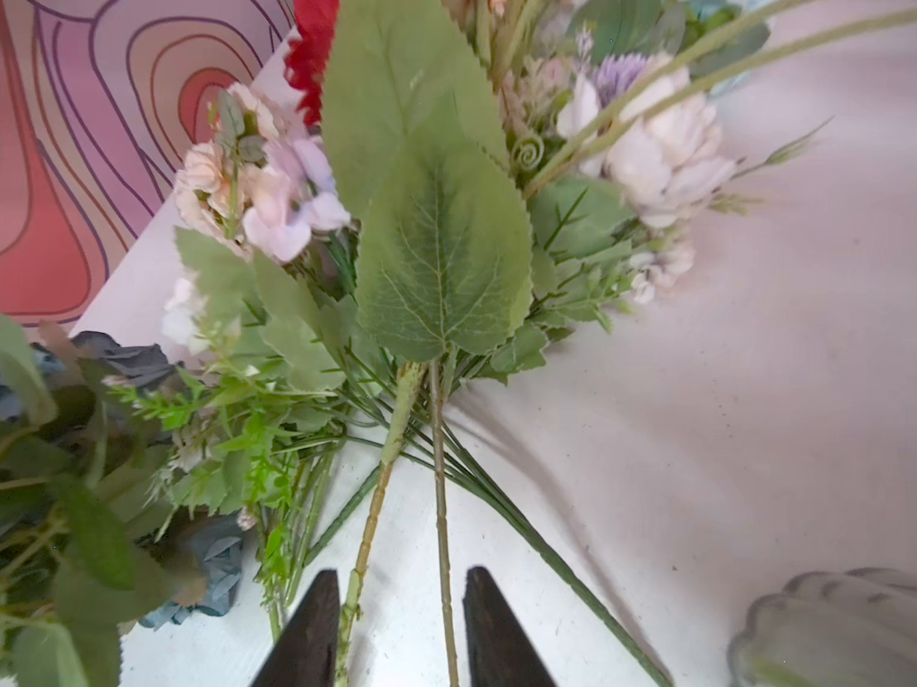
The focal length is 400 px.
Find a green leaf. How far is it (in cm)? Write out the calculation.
Pixel: (401, 61)
Edges: (323, 123), (478, 63)
Size in the image = sqrt((478 - 323)**2 + (123 - 63)**2) = 166 px
Physical size ~ 6.2 cm
Depth = focal length * physical size / size in the image = 400 * 6.2 / 166 = 14.9 cm
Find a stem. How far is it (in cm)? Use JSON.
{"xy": [409, 374], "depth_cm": 18.1}
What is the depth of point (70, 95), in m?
0.390
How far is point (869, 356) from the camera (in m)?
0.187
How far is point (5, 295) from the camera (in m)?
0.404
